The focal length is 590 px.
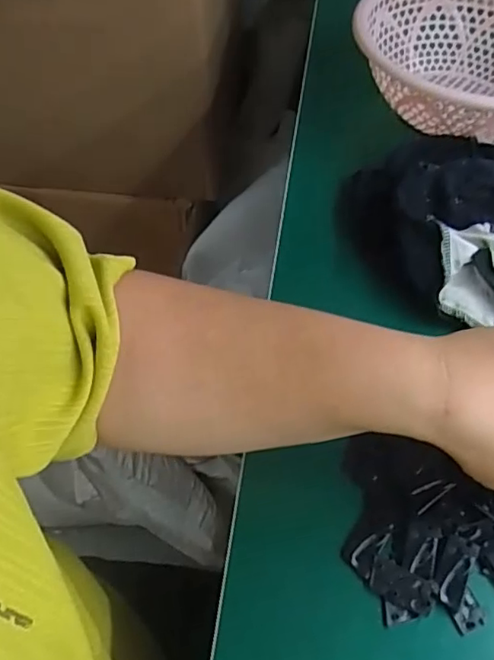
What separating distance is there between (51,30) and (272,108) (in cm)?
45.0

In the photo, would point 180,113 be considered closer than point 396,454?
No

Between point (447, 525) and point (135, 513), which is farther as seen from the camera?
point (135, 513)

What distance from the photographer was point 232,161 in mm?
1112

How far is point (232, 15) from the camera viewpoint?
1.022 m

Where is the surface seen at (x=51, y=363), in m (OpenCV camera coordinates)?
(-0.084, 0.014, 0.259)

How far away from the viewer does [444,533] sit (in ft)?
1.007

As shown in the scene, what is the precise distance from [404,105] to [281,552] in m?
0.359

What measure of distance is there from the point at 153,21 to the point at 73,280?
1.716 feet

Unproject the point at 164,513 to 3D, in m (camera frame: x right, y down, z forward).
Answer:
(-0.127, 0.286, 0.933)

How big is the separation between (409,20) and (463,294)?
0.967 feet

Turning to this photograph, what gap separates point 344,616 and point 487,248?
244mm

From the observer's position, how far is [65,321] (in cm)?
26.4

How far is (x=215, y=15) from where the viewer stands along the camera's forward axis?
726 millimetres

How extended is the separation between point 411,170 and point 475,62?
0.237 m

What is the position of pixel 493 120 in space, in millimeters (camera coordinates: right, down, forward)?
(191, -163, 439)

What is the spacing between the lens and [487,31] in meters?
0.535

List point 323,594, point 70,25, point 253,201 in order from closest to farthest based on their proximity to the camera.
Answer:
point 323,594
point 70,25
point 253,201

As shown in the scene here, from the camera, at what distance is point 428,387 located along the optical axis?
25.3cm

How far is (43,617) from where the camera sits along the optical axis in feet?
0.683

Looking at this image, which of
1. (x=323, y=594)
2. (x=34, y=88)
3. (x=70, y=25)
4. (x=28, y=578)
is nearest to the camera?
(x=28, y=578)

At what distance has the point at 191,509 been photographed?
3.047ft

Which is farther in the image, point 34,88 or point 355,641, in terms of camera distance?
point 34,88
